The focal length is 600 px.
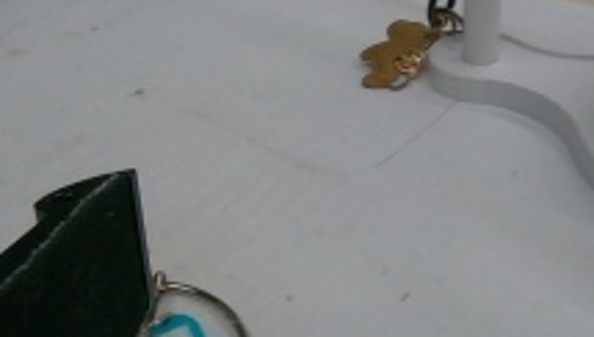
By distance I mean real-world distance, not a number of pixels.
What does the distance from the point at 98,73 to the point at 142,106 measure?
61 mm

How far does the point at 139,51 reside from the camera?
42.1cm

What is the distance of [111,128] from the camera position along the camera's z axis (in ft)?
1.140

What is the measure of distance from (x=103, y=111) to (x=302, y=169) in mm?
137

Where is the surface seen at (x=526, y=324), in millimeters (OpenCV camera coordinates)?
(82, 56, 208)

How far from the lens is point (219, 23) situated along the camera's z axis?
0.441 meters

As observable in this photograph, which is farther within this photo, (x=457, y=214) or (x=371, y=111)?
(x=371, y=111)

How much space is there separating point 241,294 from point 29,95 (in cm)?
22.9

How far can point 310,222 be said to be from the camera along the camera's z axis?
0.266 meters

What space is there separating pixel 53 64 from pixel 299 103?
184 mm

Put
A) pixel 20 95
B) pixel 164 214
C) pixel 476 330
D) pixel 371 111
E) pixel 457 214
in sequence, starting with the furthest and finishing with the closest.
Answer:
pixel 20 95, pixel 371 111, pixel 164 214, pixel 457 214, pixel 476 330

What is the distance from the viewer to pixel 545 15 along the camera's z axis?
15.34 inches

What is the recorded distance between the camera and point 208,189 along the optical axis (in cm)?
29.3

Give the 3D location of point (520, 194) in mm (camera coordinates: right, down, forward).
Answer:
(100, 12, 260)

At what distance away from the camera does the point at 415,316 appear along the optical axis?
21.8 centimetres

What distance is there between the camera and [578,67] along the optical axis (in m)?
0.308

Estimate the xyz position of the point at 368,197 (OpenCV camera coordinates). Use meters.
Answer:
(0.033, 0.013, 0.272)

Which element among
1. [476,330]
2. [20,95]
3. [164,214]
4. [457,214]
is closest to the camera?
[476,330]

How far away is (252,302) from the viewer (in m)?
0.235

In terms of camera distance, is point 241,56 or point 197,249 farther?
point 241,56

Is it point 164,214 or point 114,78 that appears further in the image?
point 114,78

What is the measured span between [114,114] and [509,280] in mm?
242

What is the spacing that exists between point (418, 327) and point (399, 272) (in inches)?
1.07
